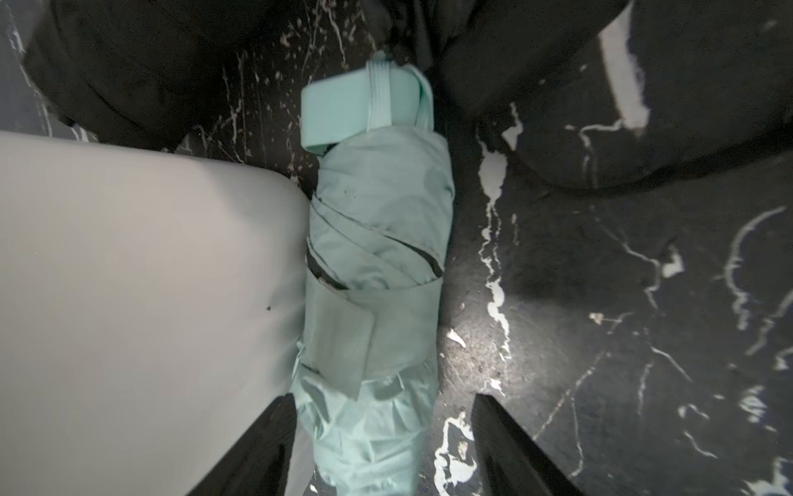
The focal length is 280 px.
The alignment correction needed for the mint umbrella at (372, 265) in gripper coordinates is 0.5 centimeters left and 3.8 centimeters up.
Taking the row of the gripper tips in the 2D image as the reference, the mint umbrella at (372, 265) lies above it.
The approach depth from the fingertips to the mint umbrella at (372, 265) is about 2.6 centimeters.
